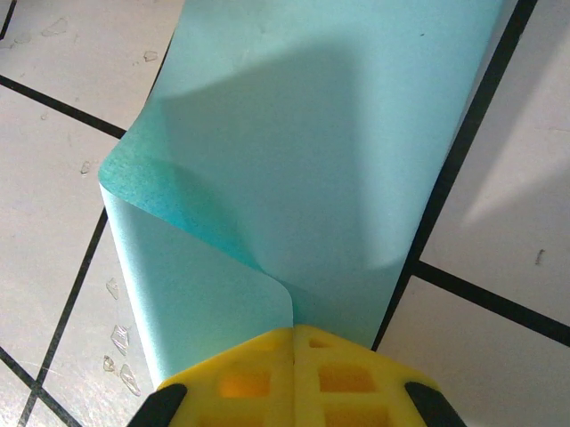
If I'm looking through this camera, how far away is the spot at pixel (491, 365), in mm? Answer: 79
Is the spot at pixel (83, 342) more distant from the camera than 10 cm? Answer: Yep
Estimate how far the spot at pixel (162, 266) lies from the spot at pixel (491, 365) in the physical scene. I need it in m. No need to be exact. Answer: 0.09
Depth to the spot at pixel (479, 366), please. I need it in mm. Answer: 80
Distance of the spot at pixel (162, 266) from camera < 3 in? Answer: Nope
